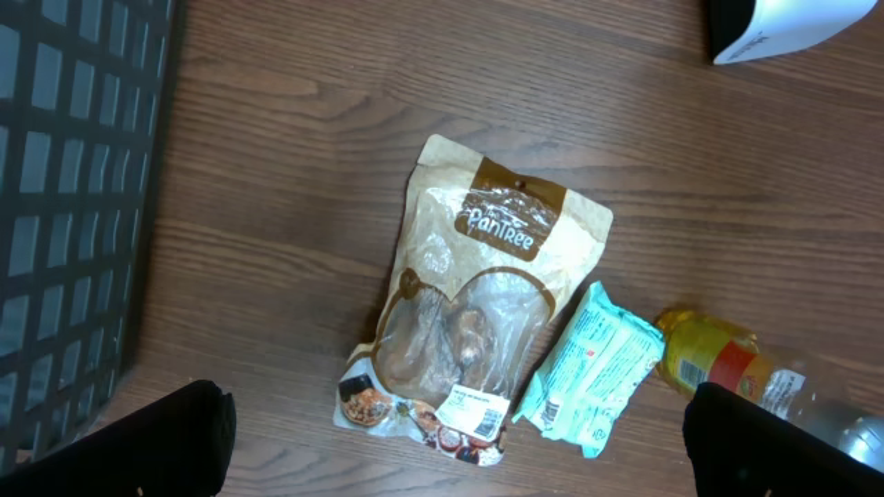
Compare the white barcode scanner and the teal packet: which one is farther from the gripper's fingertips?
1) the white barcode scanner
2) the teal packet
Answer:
1
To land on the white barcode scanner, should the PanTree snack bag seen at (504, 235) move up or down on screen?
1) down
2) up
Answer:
2
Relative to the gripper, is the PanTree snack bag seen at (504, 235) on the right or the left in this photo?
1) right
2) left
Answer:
1
